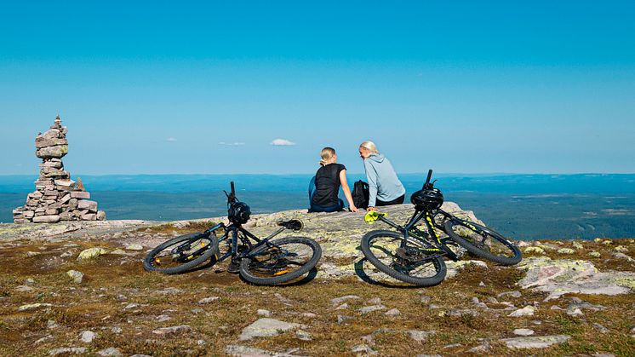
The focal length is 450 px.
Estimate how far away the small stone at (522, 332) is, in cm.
696.9
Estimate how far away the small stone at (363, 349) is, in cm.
625.4
